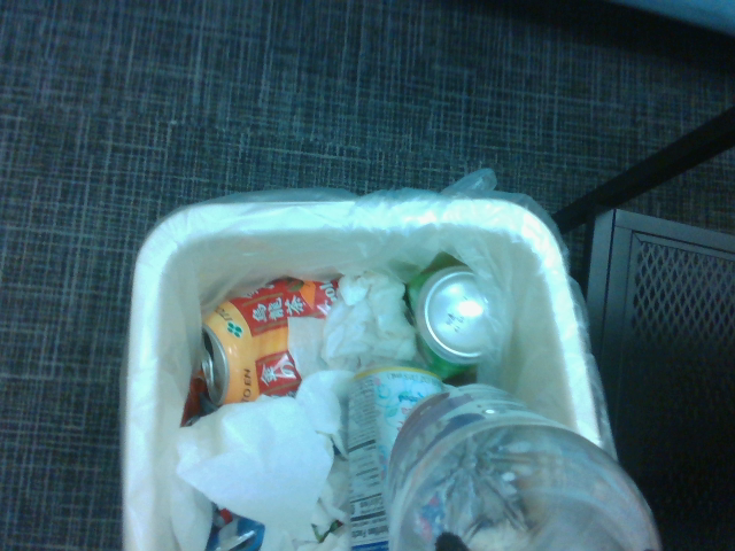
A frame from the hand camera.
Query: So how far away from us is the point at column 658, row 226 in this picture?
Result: 0.620 m
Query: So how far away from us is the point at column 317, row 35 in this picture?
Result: 0.591 m
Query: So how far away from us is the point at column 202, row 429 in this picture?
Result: 0.395 m
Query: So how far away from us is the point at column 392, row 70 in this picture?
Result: 0.597 m
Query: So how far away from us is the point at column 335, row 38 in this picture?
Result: 0.593 m
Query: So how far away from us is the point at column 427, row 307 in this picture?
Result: 0.441 m
